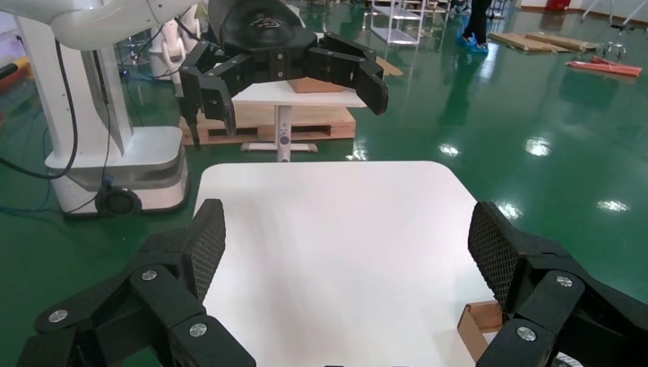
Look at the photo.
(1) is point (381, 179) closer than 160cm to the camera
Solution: yes
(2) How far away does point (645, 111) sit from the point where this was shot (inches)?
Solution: 127.9in or so.
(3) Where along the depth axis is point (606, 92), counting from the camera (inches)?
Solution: It's 142.1in away.
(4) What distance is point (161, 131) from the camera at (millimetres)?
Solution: It's about 2052mm away.
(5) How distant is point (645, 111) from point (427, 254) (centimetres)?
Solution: Roughly 367.9cm.
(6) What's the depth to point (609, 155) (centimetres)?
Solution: The depth is 263.0cm.
